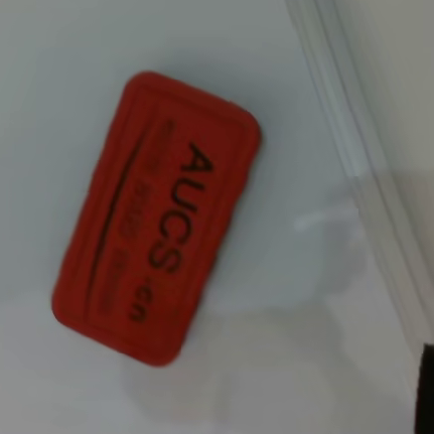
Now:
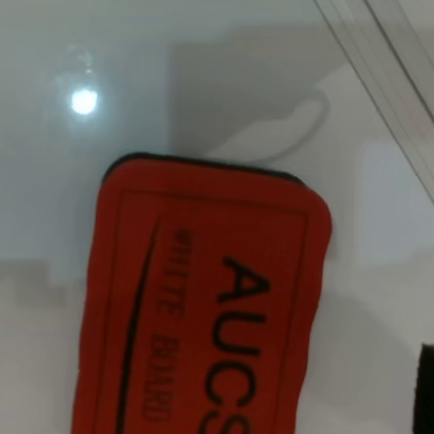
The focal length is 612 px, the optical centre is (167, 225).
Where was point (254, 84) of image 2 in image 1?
[236, 25]
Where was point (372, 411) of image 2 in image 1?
[258, 263]
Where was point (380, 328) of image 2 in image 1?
[277, 207]
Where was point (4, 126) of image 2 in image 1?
[78, 12]
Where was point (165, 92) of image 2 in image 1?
[181, 16]
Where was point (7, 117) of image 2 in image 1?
[82, 7]
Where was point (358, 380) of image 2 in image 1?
[255, 239]
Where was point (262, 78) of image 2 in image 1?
[242, 22]
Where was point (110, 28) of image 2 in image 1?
out of view
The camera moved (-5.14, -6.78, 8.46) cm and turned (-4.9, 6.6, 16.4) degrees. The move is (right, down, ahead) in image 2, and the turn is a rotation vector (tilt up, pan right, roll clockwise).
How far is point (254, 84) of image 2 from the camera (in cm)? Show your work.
In image 1: (236, 25)
Lens distortion: small
Without the rotation = (236, 25) rotated by (4.9, -6.6, -16.4) degrees = (99, -36)
Shift in x = 99 - 254 = -155 px
Pixels from centre = 99 - 167 = -68 px
Depth = (focal length * move right - pixels from centre * move ahead) / shift = (612 * (-5.14) - (-68) * 8.46) / (-155) = (-3145.68 - (-575.28)) / (-155) = -2570.4 / (-155) = 16.6 cm
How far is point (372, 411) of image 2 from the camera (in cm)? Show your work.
In image 1: (258, 263)
Lens distortion: small
Without the rotation = (258, 263) rotated by (4.9, -6.6, -16.4) degrees = (187, 194)
Shift in y = 194 - 411 = -217 px
Pixels from centre = 194 - 225 = -31 px
Depth = (focal length * move down - pixels from centre * move ahead) / shift = (612 * (-6.78) - (-31) * 8.46) / (-217) = (-4149.36 - (-262.26)) / (-217) = -3887.1 / (-217) = 17.9 cm
